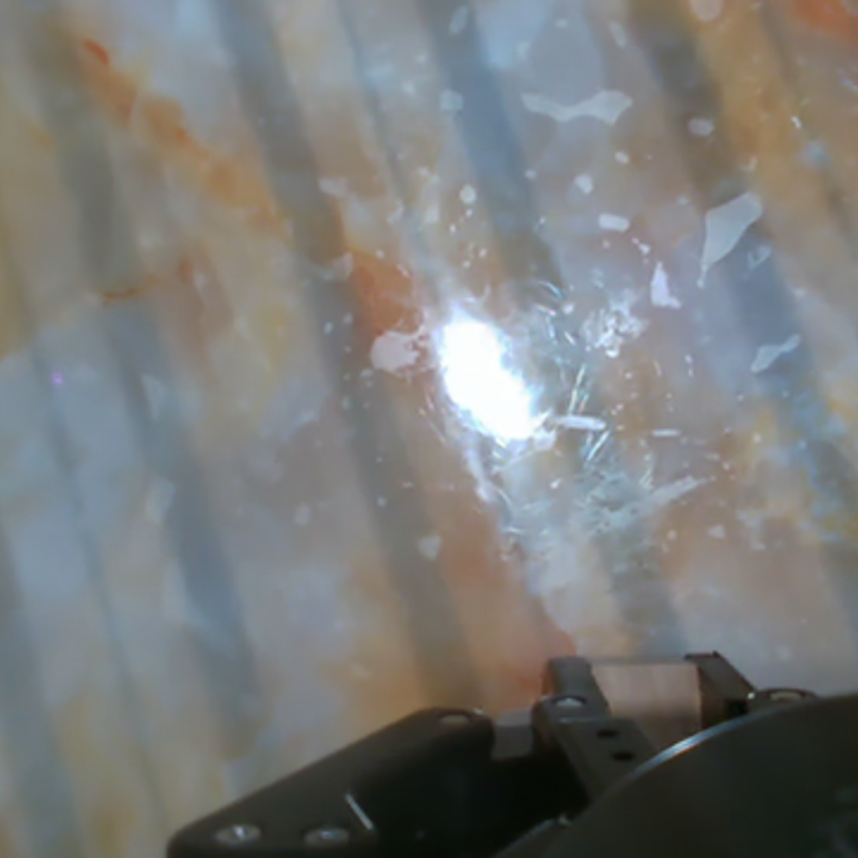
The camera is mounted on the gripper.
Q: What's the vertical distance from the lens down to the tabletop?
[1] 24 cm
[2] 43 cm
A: [1] 24 cm
